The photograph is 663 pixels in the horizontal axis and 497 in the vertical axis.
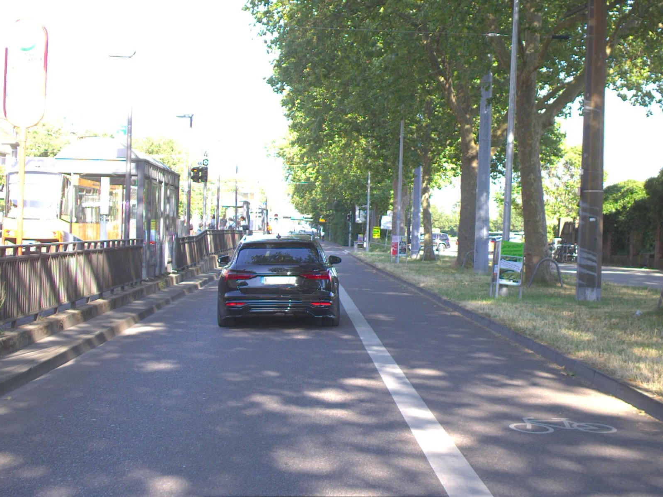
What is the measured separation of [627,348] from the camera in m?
16.4

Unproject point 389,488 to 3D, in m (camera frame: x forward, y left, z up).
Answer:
(8.33, -0.34, -1.40)

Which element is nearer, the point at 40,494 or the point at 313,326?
the point at 40,494

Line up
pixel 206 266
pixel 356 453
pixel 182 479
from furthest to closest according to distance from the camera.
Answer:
1. pixel 206 266
2. pixel 356 453
3. pixel 182 479

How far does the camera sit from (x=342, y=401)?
1245 cm

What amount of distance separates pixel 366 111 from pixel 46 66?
169 ft

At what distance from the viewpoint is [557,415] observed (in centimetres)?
1160

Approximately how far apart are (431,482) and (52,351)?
8175 mm

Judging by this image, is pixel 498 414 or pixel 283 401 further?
pixel 283 401

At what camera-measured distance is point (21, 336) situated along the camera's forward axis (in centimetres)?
1533

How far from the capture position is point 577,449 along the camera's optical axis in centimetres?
991

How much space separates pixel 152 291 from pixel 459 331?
8.61m

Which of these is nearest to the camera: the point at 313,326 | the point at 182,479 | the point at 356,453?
the point at 182,479

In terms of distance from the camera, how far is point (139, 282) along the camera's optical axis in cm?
2717

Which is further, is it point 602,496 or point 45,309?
point 45,309

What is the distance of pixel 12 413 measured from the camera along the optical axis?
11468mm

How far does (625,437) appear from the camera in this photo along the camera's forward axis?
409 inches

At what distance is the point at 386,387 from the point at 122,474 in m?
5.02

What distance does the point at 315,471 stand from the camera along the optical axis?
8802 millimetres

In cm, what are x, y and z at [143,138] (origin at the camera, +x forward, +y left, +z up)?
(2821, 375, 218)

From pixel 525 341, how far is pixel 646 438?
851cm

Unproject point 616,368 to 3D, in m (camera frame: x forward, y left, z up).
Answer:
(13.89, -2.78, -1.16)

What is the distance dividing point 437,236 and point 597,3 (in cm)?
3774
